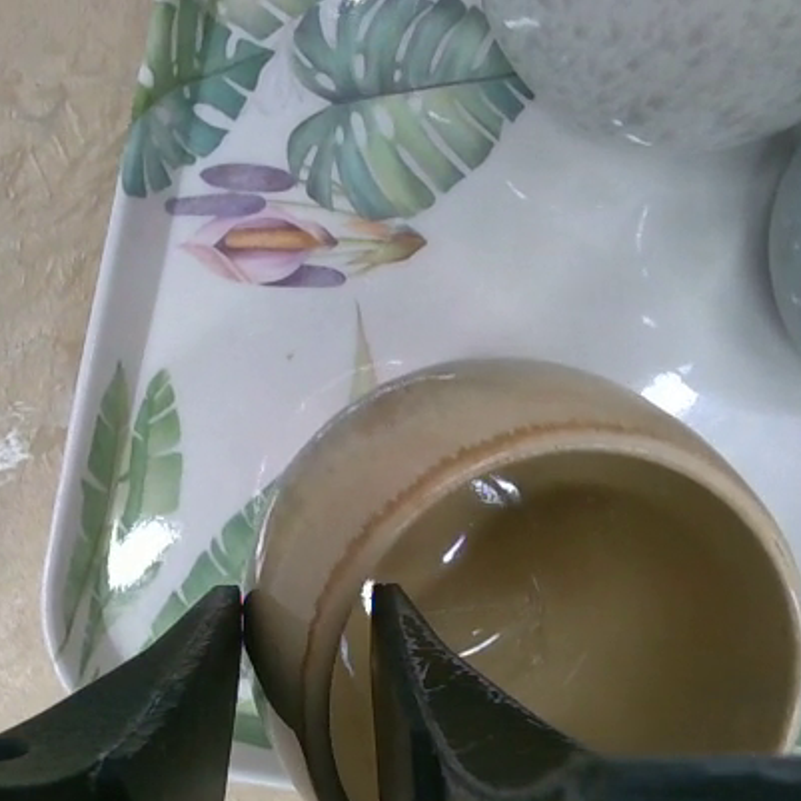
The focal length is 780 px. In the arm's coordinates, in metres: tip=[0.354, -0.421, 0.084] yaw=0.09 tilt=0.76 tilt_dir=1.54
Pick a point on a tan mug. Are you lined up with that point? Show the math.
Tan mug: pixel (582, 548)
Spot straight below the gripper: (306, 600)
Gap right in the image ≈ 0.066 m
Gap up in the image ≈ 0.005 m
Image right, in the arm's axes = (cos(yaw), sin(yaw)) = (cos(0.09), sin(0.09)) = (0.996, 0.090)
Image up, in the arm's axes = (-sin(yaw), cos(yaw)) = (-0.090, 0.996)
Move = gap right × image right + gap up × image up = 0.066 × (0.996, 0.090) + 0.005 × (-0.090, 0.996) = (0.065, 0.011) m
Target = tip + move = (0.354, -0.421) + (0.065, 0.011) = (0.419, -0.410) m
Length of the move = √(0.065² + 0.011²) = 0.066 m
Lined up (within 0.02 m)? 0.066 ≥ 0.02, so no
